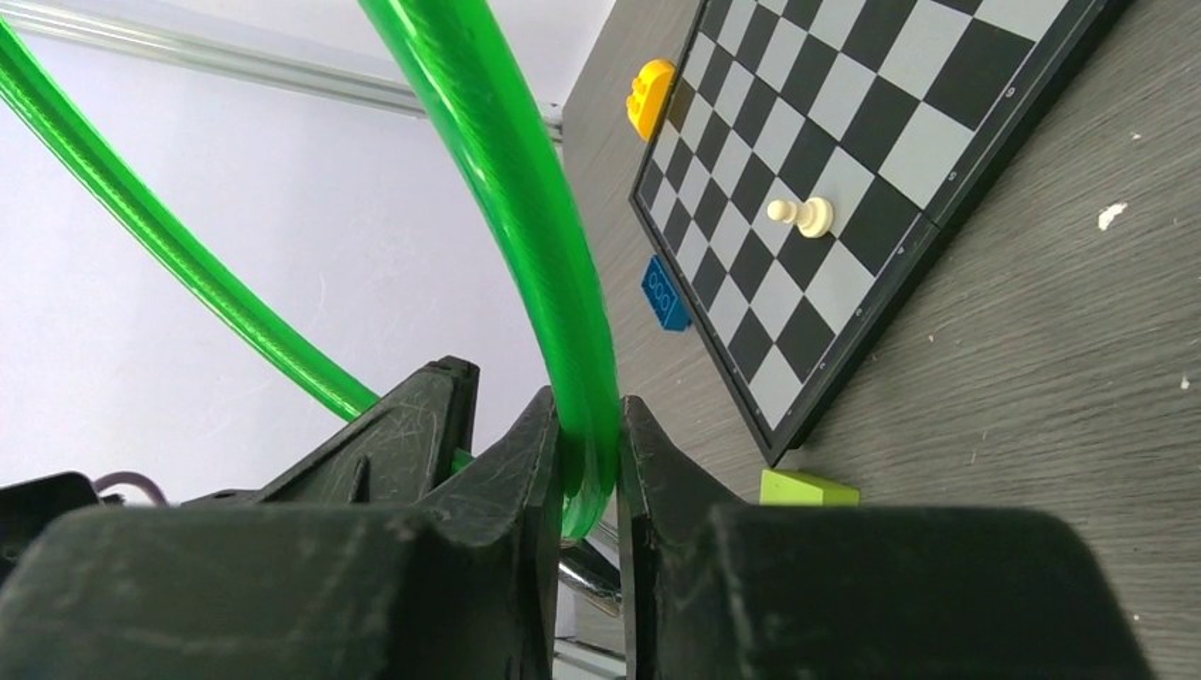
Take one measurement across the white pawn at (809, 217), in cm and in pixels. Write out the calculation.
Actual size ≈ 3.2 cm
Edges: (769, 217), (832, 217)
Apparent size = 832 - 769 = 63 px
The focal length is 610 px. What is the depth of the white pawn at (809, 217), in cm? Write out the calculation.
Distance = focal length × actual size / apparent size = 610 × 3.2 / 63 = 31.0 cm
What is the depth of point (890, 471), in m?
0.294
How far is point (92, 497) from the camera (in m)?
0.221
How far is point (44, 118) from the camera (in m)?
0.164
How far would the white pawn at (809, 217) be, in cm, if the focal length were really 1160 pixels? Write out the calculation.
Distance = focal length × actual size / apparent size = 1160 × 3.2 / 63 = 58.9 cm
